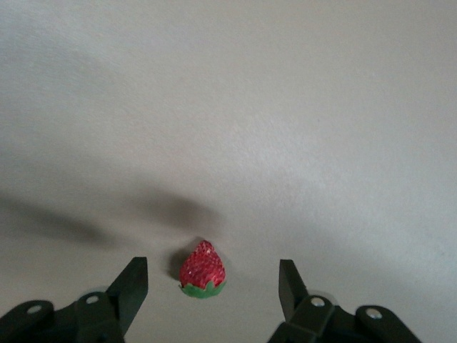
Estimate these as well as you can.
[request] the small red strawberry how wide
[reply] About 3.1 centimetres
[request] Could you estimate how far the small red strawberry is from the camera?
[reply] About 18.2 centimetres
